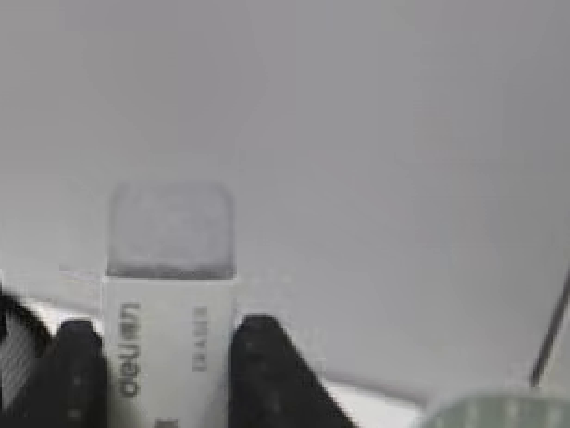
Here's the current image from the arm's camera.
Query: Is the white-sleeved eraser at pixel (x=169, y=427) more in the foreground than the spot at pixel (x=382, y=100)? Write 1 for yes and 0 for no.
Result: 1
